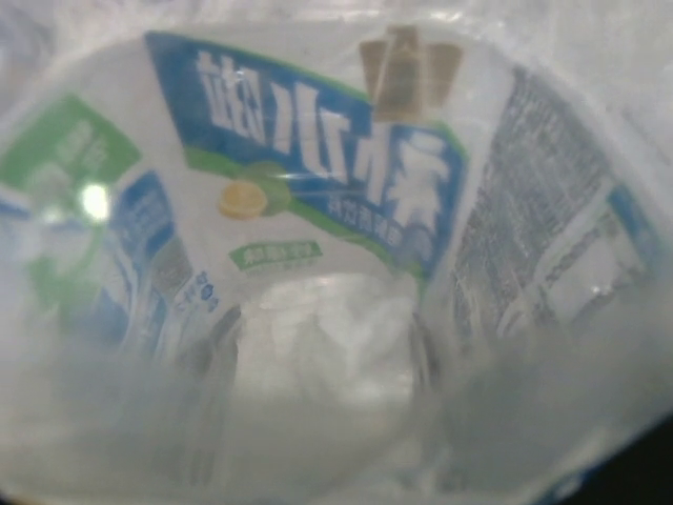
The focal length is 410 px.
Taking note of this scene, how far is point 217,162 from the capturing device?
0.321 metres

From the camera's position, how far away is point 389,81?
320mm

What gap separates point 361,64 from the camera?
32.0cm

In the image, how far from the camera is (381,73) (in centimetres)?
32.0

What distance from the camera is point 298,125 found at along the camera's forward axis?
320 mm

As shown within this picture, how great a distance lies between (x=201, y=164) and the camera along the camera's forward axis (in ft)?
1.044

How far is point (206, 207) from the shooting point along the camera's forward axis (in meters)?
0.313

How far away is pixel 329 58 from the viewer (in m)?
0.320
